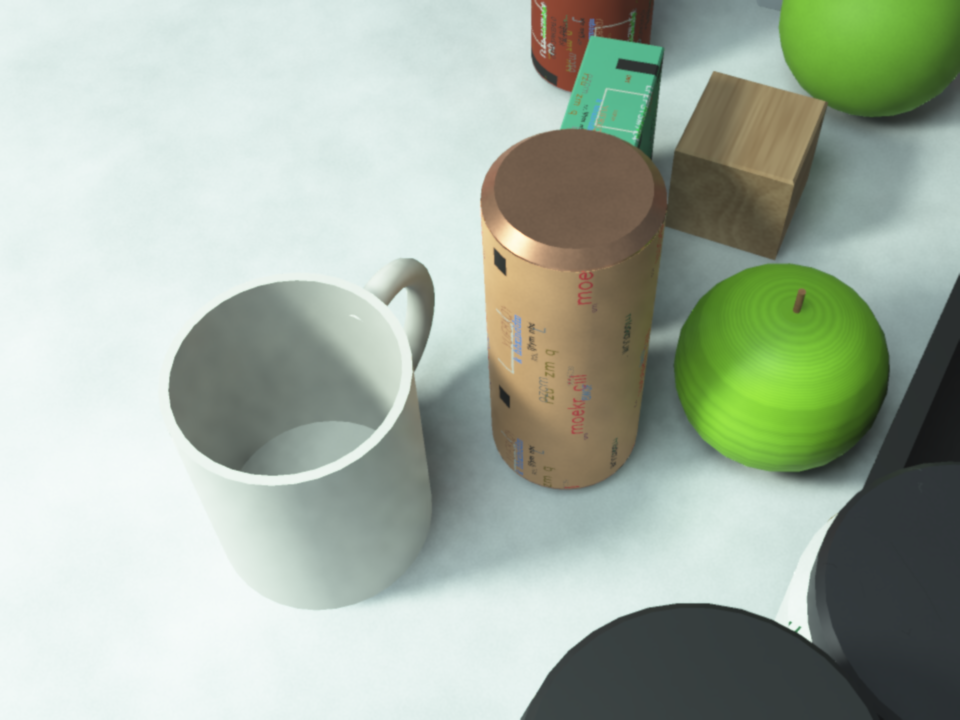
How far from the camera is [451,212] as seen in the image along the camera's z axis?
52.6 centimetres

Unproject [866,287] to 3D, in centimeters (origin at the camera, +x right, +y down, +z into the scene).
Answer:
(15.3, -2.9, 49.6)

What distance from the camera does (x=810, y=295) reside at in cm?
41.3

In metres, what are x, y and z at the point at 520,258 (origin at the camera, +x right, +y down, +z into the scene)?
(0.011, -0.028, 0.346)

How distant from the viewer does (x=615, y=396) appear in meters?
0.40

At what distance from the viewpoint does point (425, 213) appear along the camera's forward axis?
52.6 centimetres

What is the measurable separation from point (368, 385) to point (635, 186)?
13.1 cm

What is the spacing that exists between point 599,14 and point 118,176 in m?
0.22

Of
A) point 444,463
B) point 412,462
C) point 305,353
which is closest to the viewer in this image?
point 412,462

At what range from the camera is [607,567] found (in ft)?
1.42

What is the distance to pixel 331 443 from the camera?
0.46 m

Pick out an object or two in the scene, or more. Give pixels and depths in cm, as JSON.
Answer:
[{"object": "block", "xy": [743, 164], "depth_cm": 47.3}]

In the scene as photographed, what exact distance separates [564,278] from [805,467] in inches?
5.18

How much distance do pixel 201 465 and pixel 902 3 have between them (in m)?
0.32

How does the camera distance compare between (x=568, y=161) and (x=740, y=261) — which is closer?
(x=568, y=161)

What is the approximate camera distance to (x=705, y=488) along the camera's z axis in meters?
0.45

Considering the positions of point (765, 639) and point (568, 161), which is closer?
point (765, 639)

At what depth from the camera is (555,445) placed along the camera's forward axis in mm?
421
